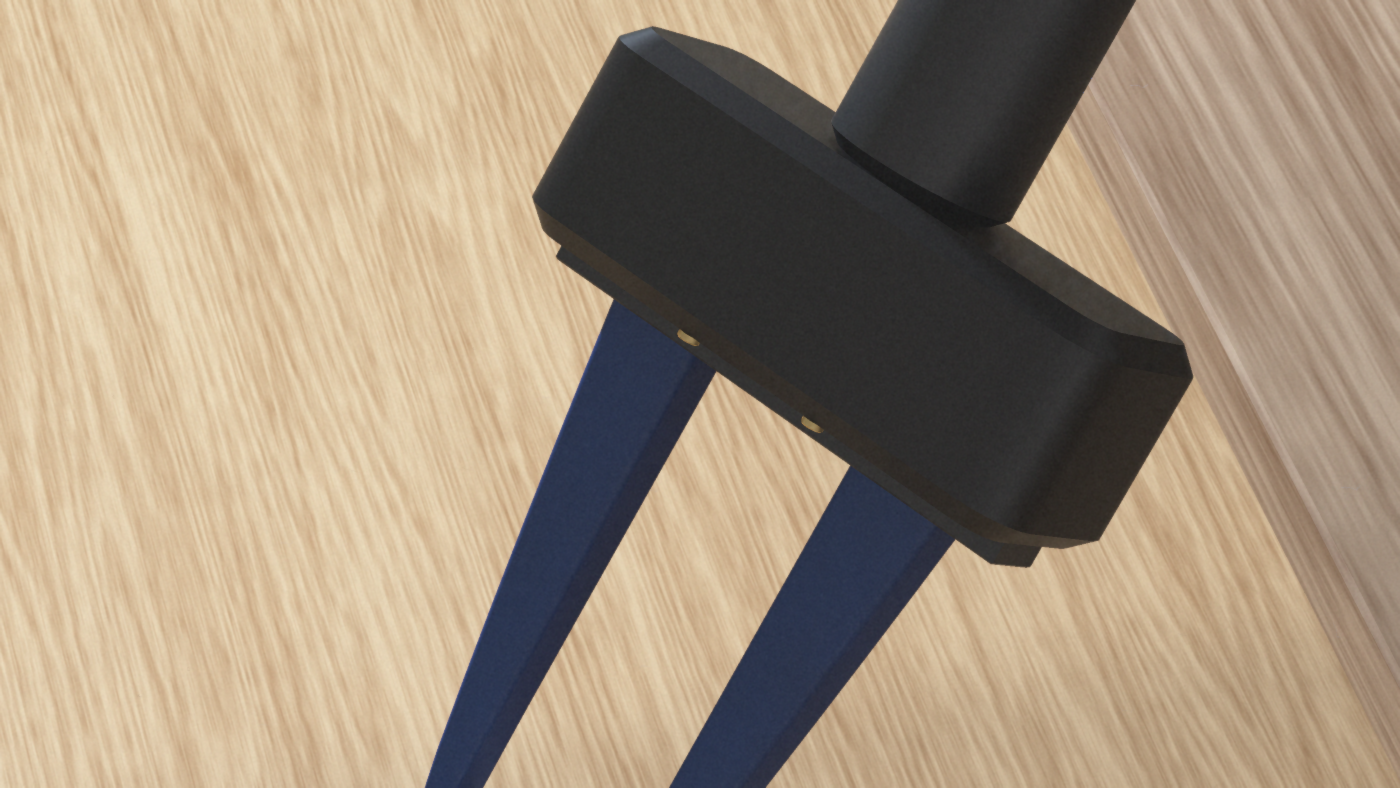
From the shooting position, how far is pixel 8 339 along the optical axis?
7.728 ft

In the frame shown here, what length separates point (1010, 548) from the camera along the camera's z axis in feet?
2.909

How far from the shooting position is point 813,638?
90.5 centimetres

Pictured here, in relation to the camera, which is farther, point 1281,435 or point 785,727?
point 1281,435

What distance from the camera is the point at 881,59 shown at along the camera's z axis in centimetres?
89.4

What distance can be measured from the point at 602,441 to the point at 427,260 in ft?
4.928

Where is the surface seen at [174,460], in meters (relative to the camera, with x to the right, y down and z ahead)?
(-0.269, 0.034, 2.304)

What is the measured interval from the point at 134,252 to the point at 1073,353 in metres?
1.597

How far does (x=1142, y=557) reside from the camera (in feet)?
7.607

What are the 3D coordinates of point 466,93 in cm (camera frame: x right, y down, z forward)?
(-13.1, -16.9, 252.8)

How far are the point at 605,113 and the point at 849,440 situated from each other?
87mm

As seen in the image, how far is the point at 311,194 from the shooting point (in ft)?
8.059

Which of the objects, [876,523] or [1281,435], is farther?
[1281,435]

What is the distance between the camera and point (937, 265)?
2.869 ft

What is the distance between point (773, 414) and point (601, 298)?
122 millimetres

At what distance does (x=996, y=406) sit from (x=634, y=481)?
0.099 m

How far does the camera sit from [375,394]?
235.2 cm

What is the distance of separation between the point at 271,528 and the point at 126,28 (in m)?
0.395

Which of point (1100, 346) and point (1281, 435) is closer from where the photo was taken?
point (1100, 346)

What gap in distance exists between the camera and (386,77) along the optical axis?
2.531 m

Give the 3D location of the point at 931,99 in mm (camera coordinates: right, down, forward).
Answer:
(45, -58, 885)
